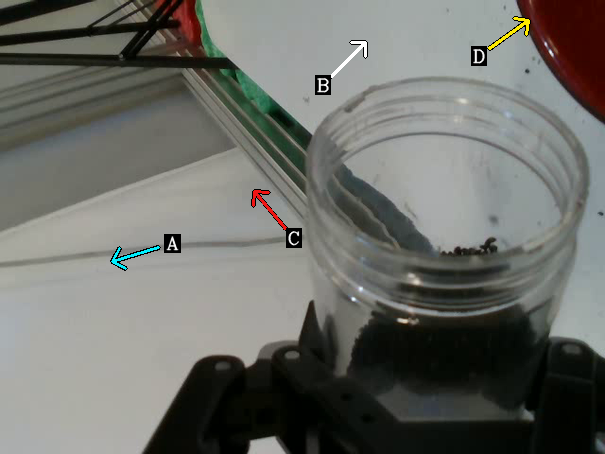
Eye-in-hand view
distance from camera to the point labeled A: 819 mm
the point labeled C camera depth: 912 mm
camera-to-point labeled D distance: 236 mm
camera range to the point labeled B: 465 mm
